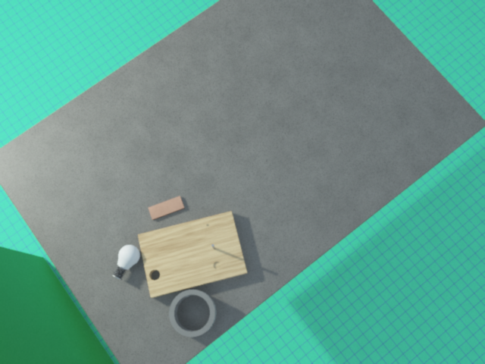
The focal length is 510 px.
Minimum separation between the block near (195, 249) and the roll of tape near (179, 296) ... 0.5 cm
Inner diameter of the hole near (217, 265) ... 1.7 cm
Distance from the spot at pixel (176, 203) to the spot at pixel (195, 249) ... 12.0 cm
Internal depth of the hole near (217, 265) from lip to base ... 0.3 cm
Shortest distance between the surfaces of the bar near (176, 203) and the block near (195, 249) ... 2.8 cm
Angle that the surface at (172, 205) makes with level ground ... 0 degrees
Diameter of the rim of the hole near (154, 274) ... 2.4 cm
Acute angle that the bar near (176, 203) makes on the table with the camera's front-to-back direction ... 70 degrees
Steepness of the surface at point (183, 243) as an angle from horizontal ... 0 degrees
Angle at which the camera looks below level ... 76 degrees
